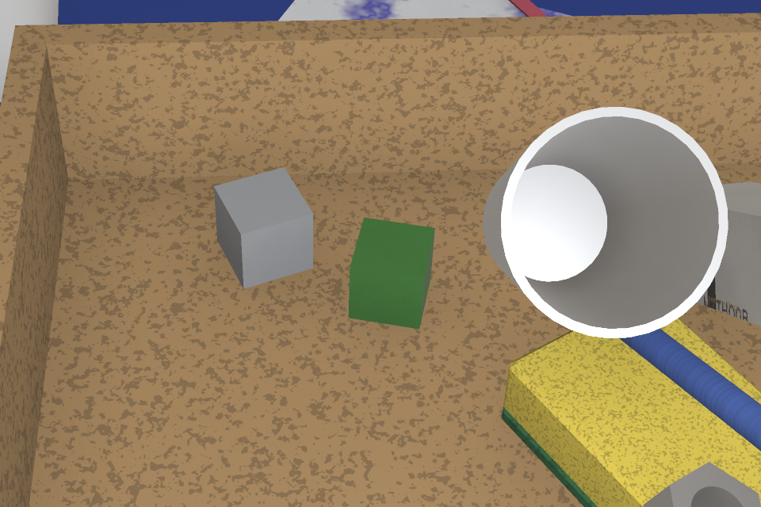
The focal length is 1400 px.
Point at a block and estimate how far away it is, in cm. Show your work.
Location: (391, 272)
Edge pixels: (382, 322), (398, 223)
Span in the image = √((398 − 382)² + (322 − 223)²) = 100 px
Real span ≈ 4.0 cm
Distance from the camera = focal length × real span / span in the image = 1400 × 4.0 / 100 = 56.0 cm
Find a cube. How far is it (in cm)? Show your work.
Location: (264, 227)
Edge pixels: (250, 177), (280, 278)
Span in the image = √((280 − 250)² + (278 − 177)²) = 105 px
Real span ≈ 4.3 cm
Distance from the camera = focal length × real span / span in the image = 1400 × 4.3 / 105 = 57.3 cm
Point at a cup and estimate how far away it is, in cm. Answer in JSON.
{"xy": [609, 222], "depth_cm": 53.2}
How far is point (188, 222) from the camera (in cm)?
59.1
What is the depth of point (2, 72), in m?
0.634
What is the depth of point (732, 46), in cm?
58.4
